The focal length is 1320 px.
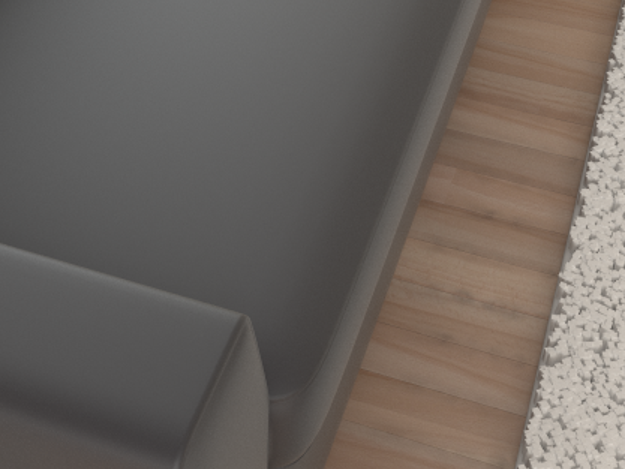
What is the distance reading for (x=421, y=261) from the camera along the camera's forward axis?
1978 millimetres

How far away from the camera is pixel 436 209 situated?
6.74 feet

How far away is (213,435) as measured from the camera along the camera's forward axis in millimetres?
1007

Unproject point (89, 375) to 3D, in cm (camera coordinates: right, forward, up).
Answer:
(-17, 100, -10)

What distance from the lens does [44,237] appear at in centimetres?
133

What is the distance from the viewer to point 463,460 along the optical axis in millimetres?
1751

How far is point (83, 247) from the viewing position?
4.35 feet

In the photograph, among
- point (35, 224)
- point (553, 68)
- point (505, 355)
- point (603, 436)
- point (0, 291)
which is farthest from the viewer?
point (553, 68)

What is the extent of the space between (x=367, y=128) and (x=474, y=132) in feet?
2.42

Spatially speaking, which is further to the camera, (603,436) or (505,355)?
(505,355)

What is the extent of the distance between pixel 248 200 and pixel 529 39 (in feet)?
3.67

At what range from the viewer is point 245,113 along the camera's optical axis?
1469mm

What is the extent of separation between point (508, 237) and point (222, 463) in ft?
3.45

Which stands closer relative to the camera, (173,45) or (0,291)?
(0,291)

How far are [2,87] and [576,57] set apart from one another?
1.18 metres

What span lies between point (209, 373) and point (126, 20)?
686 mm

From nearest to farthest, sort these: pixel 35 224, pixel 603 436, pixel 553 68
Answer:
1. pixel 35 224
2. pixel 603 436
3. pixel 553 68

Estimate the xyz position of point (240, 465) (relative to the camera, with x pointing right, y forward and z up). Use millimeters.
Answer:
(-60, 1112, -184)

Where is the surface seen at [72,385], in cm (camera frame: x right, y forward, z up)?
(-18, 100, -11)

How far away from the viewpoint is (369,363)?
1.85m

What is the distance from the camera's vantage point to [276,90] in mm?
1498

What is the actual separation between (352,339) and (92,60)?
449 mm

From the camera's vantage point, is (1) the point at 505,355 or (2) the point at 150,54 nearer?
(2) the point at 150,54
